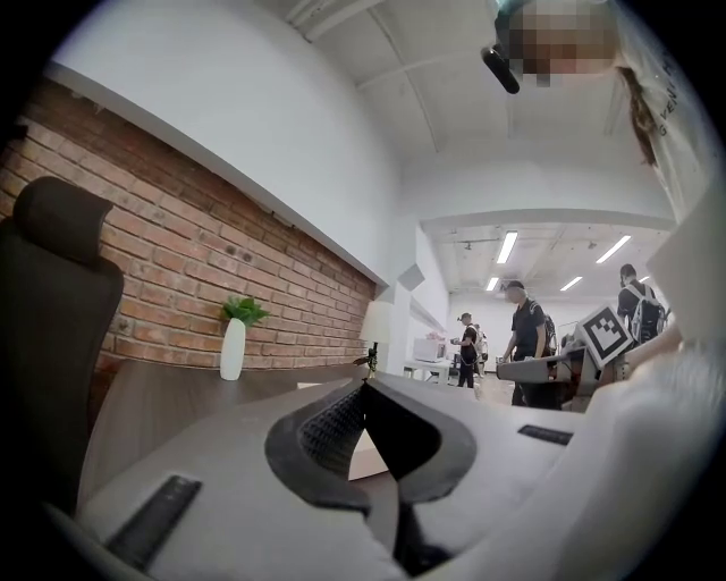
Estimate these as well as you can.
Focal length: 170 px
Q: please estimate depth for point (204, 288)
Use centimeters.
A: around 47.7 cm
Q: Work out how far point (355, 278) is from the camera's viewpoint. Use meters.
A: around 1.284 m
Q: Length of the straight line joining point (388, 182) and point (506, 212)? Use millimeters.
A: around 1172 mm
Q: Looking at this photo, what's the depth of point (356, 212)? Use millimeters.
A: around 1070 mm
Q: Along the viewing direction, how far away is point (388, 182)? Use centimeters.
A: around 153.2 cm
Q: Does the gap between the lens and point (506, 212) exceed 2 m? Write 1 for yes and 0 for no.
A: 0
